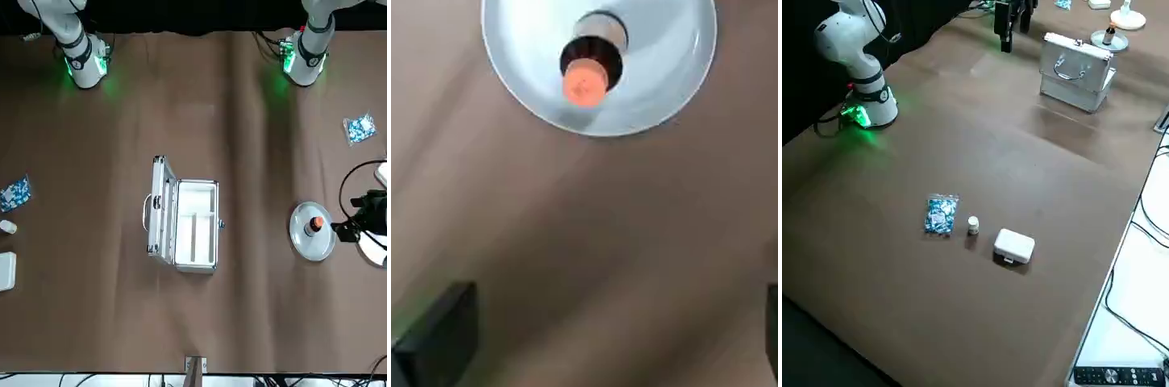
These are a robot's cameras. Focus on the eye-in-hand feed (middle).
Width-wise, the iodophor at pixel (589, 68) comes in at 42 millimetres.
